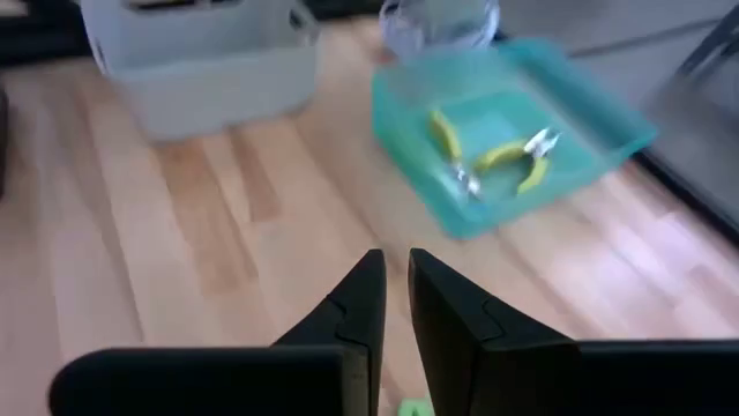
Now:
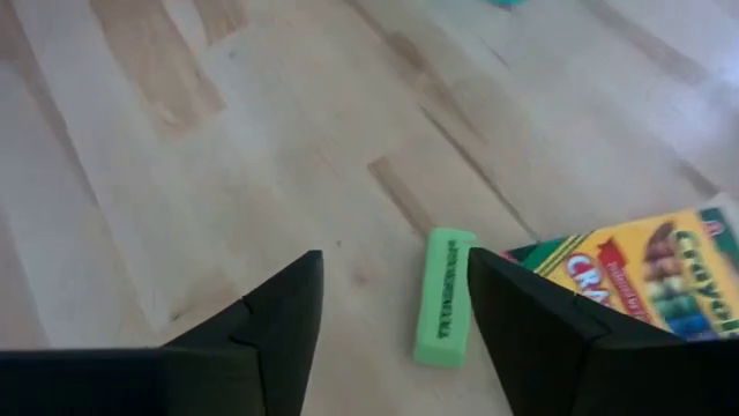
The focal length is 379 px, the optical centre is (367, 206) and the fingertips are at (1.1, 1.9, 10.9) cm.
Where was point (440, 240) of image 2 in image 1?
[408, 411]
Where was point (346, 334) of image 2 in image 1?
out of view
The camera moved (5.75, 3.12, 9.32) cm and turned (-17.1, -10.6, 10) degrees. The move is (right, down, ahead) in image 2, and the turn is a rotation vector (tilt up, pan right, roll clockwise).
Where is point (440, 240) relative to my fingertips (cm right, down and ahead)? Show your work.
Match in image 1: (408, 411)
Lens distortion: small
With the camera's turn undone = (408, 411) rotated by (17.1, 10.6, -10) degrees = (497, 272)
Shift in x = 497 − 440 = 57 px
Pixels from centre = 497 − 367 = 130 px
Depth = (focal length × move right − pixels from centre × move ahead) / shift = (379 × 5.75 − 130 × 9.32) / 57 = (2179.25 − 1211.6) / 57 = 967.65 / 57 = 17.0 cm
Right of the camera = (x − centre x) × depth / focal length = (440 − 367) × 17.0 / 379 = 3.3 cm
Down from the camera = (y − centre y) × depth / focal length = (240 − 206) × 17.0 / 379 = 1.5 cm
Offset = (right, down, depth) − fingertips = (3.3, 1.5, 17.0) − (1.1, 1.9, 10.9) = (2.2, -0.4, 6.1) cm
Between the fingers? no
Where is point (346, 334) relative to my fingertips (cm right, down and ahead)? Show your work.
Match in image 1: out of view, so can't triangulate
Estimated depth ≈ 17.1 cm
Right of the camera = (x − centre x) × depth / focal length = (346 − 367) × 17.1 / 379 = -0.9 cm
Down from the camera = (y − centre y) × depth / focal length = (334 − 206) × 17.1 / 379 = 5.8 cm
Offset = (right, down, depth) − fingertips = (-0.9, 5.8, 17.1) − (1.1, 1.9, 10.9) = (-2.0, 3.9, 6.2) cm
Between the fingers? no
